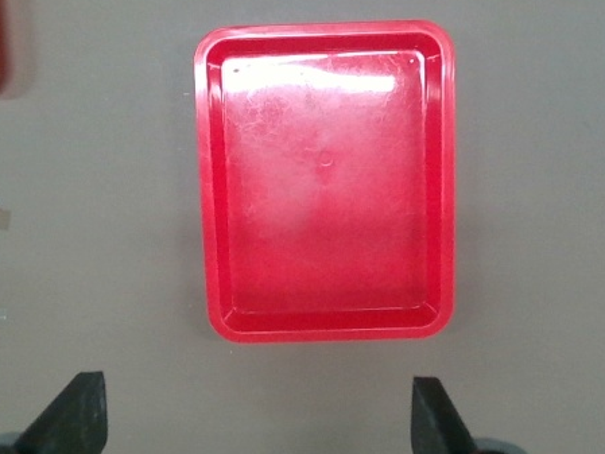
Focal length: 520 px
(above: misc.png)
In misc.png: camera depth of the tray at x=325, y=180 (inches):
22.2
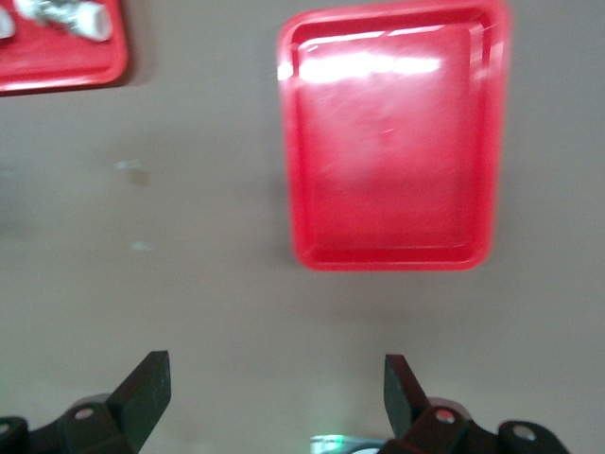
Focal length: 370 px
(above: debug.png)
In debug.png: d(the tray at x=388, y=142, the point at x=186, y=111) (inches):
11.1
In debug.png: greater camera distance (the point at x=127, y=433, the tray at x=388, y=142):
tray at x=388, y=142
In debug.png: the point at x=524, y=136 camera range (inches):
18.1
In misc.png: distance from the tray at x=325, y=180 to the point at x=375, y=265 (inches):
4.4
